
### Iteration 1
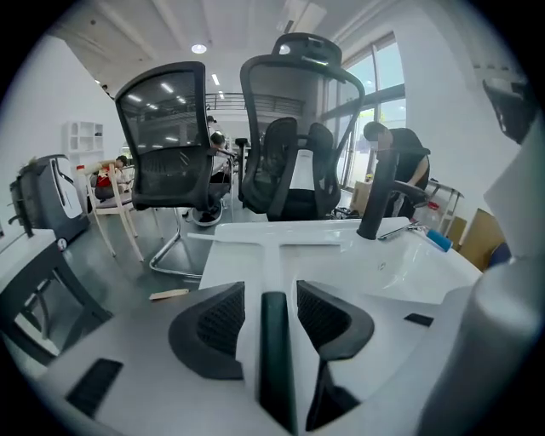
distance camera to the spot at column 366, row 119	229.5 centimeters
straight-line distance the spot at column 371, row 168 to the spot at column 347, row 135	303.0 centimeters
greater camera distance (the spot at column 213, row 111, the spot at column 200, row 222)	The spot at column 213, row 111
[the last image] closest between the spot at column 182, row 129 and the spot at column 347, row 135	The spot at column 182, row 129

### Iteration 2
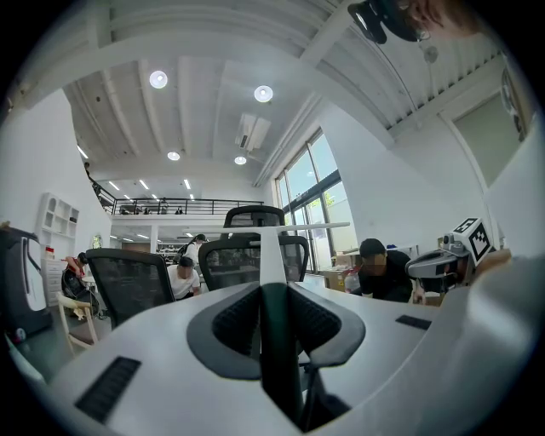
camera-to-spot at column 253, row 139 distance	427.3 centimeters
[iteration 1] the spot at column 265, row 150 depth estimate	50.6 centimeters
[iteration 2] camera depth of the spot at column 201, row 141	441.0 centimeters
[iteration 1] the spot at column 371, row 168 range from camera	253.2 centimeters
